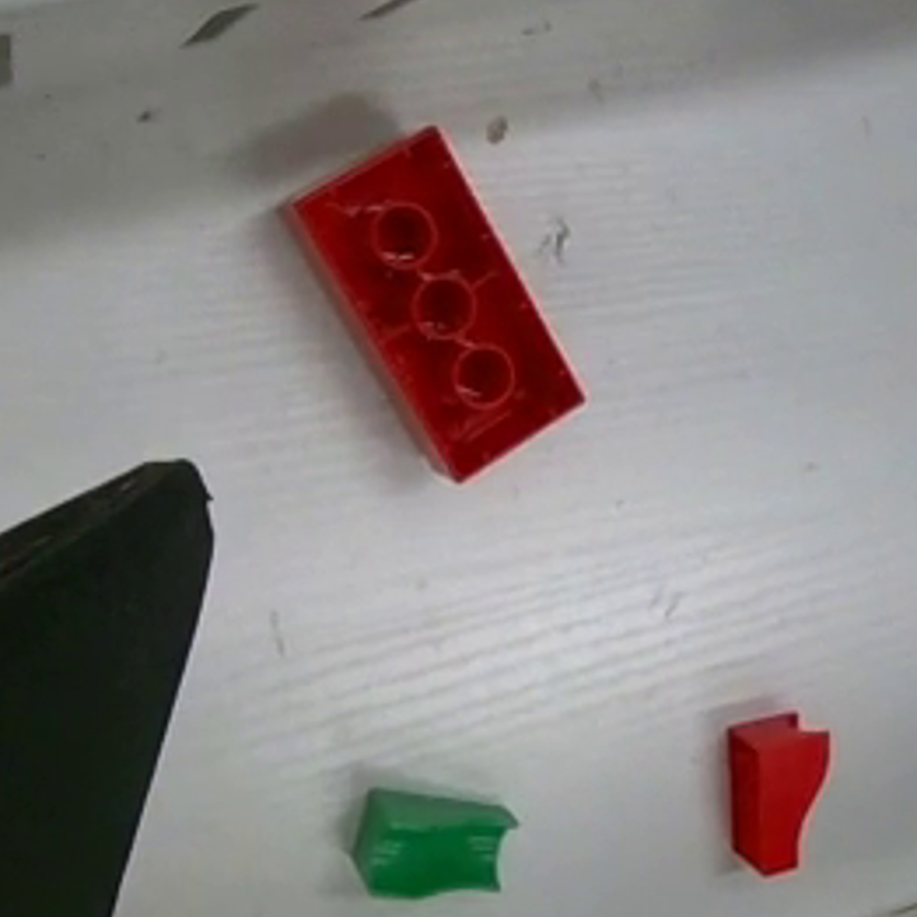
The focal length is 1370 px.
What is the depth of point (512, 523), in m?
0.300
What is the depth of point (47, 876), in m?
0.114
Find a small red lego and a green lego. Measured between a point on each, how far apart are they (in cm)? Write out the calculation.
Small red lego: at (404, 243), depth ≈ 26.9 cm
Green lego: at (425, 845), depth ≈ 28.4 cm
Offset in the image plane ≈ 12.4 cm
Depth offset = 28.4 - 26.9 = 1.5 cm
Straight-line distance = √(offset in the image plane² + depth offset²) = √(12.4² + 1.5²) = 12.5 cm
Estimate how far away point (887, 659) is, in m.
0.344
